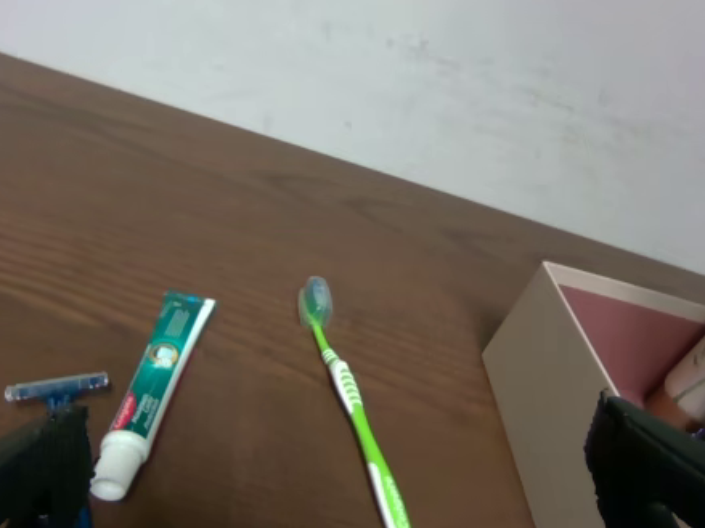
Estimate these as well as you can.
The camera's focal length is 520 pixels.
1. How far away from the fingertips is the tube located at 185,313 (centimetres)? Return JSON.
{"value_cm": 25.1}
